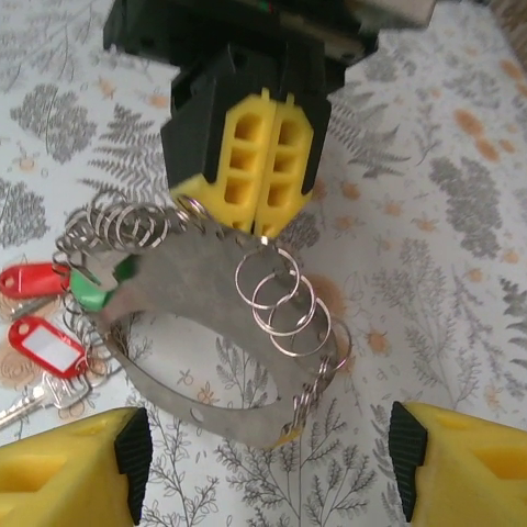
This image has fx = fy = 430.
1. Would the centre of the photo get closer to the silver key at <56, 392> if the silver key at <56, 392> were nudged slightly rightward?
Yes
2. To centre the silver key at <56, 392> in view, should the wrist camera pan right or left?
Left
3. Would telling the robot to swing its gripper leftward in the camera frame send it away from it or toward it, with respect to the red-tagged key at <36, 339>?
Toward it
